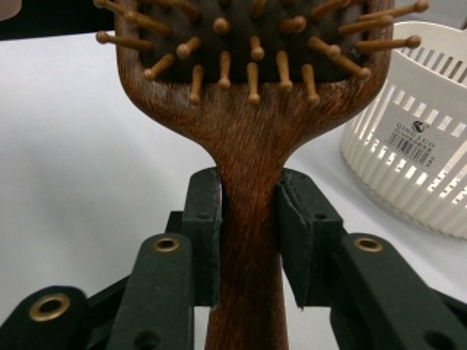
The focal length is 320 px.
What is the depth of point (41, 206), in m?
0.20
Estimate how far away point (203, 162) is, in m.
0.26
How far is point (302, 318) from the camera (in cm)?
17.1
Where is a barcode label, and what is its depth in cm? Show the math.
Position in the image: (415, 134)
Opposite edges: (381, 121), (448, 159)
Span in pixels = sqrt((448 - 381)^2 + (159 - 121)^2) = 77 px
Real span ≈ 4.8 cm
Distance from the camera = focal length * real span / span in pixels = 320 * 4.8 / 77 = 19.9 cm
